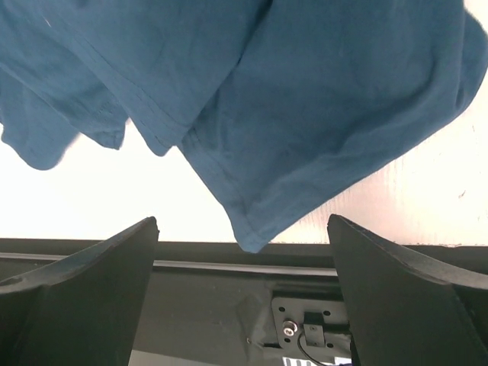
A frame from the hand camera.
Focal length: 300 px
What is the lateral distance, with direction, from the gripper tips to the cloth at pixel <287, 99>?
(A) right 2.7 cm
(B) left 2.7 cm
A
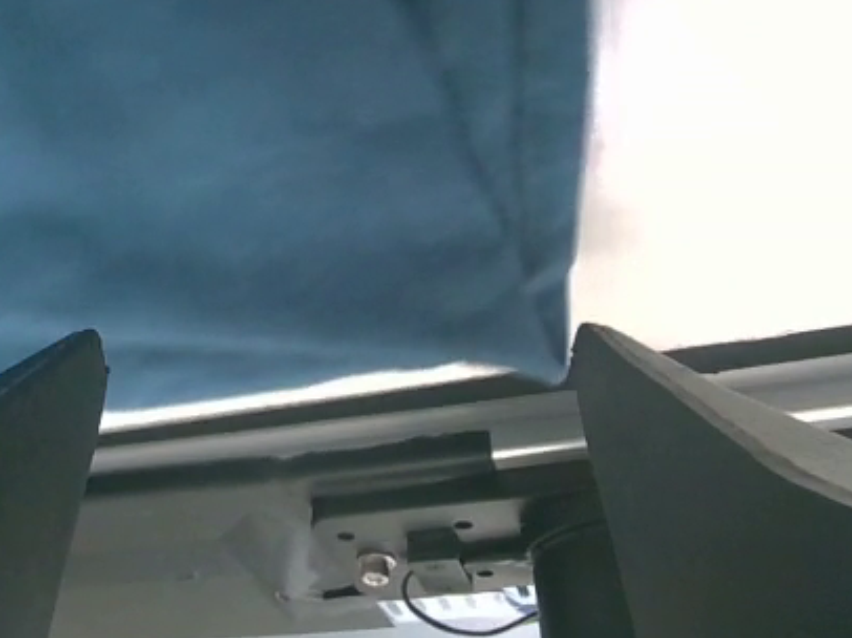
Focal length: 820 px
What is the lateral distance, with direction, from the gripper tips to the cloth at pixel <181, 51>?
(A) left 2.8 cm
(B) right 2.8 cm
A
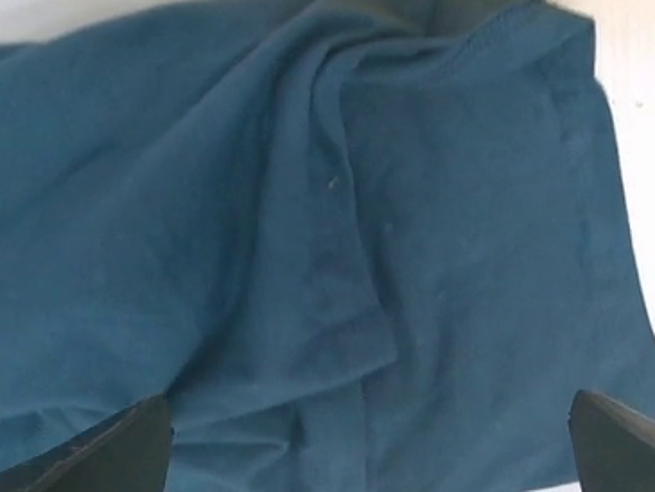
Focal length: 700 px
What is the lateral distance, with direction, from the gripper tips to the cloth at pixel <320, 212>?
Left 1.8 cm
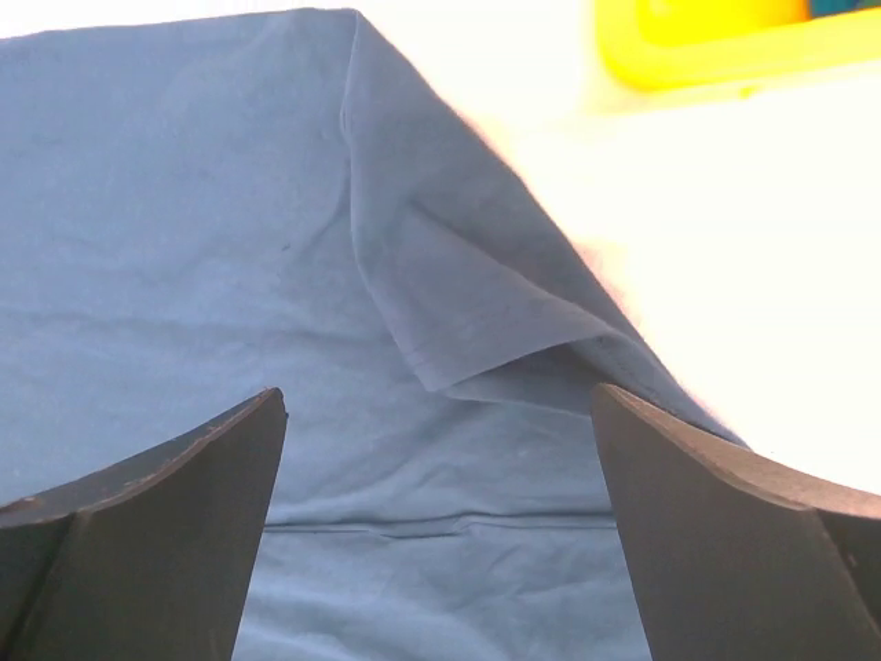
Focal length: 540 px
What is the lateral distance, with direction, from the gripper tips to the cloth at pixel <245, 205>?
(A) left 9.0 cm
(B) right 9.0 cm
A
